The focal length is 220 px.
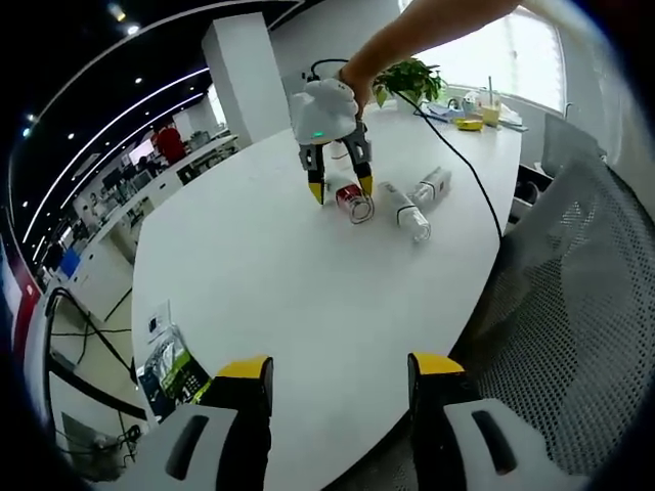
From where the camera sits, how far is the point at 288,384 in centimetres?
16.6

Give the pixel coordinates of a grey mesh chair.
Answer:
(573, 307)

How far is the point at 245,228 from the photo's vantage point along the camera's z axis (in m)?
0.360

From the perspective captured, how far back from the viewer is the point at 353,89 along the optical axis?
23.1cm

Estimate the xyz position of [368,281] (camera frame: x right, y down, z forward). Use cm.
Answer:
(3.5, 2.7, 23.0)

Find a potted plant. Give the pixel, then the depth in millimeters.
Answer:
(409, 77), 687 millimeters

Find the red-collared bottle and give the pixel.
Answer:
(350, 202)

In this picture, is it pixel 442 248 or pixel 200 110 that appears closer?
pixel 442 248

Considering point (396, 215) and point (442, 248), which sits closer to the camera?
point (442, 248)

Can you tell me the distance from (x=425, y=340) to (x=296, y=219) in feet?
0.862

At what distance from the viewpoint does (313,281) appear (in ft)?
0.806

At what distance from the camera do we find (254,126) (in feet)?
7.681

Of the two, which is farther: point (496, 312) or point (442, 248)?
point (442, 248)

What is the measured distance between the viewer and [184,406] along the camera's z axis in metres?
0.051

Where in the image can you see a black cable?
(469, 165)

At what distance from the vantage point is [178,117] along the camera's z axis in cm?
354.7

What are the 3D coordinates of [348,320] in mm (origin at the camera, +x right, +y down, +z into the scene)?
(12, 62, 202)

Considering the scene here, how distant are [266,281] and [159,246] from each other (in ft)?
1.336

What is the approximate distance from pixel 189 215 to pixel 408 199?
546 millimetres

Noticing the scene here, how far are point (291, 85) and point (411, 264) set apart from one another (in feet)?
12.330

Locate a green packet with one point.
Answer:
(164, 368)

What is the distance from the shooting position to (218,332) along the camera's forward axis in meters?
0.216
